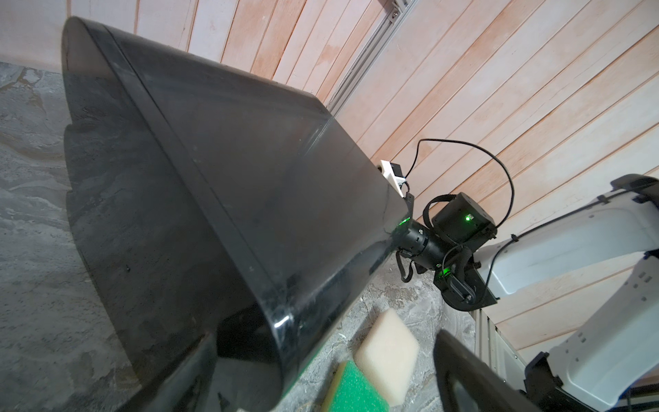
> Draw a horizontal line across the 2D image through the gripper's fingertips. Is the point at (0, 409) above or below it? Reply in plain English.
In the 2D image, the point at (0, 409) is below the gripper's fingertips.
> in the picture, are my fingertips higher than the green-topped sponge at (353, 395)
Yes.
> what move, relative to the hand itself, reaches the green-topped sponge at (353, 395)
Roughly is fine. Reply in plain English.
Looks like 3 centimeters right, 20 centimeters down and 8 centimeters forward.
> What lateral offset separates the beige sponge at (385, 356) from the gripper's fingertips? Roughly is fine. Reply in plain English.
8 centimeters right.
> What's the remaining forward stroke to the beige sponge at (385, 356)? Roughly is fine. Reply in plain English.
Still 13 centimeters.
